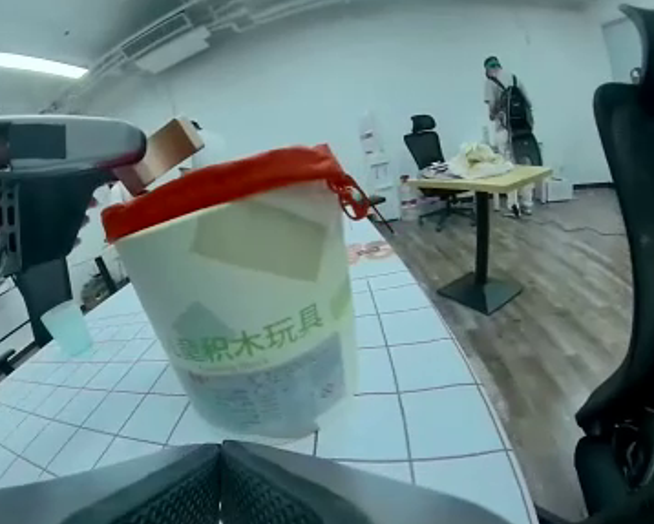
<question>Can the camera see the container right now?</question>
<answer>yes</answer>
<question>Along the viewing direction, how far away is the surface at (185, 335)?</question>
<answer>Estimated at 0.15 metres.</answer>
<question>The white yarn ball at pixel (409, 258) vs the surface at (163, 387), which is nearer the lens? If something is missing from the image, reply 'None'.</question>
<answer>None</answer>
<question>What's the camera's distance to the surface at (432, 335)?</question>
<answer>Close to 0.31 metres.</answer>
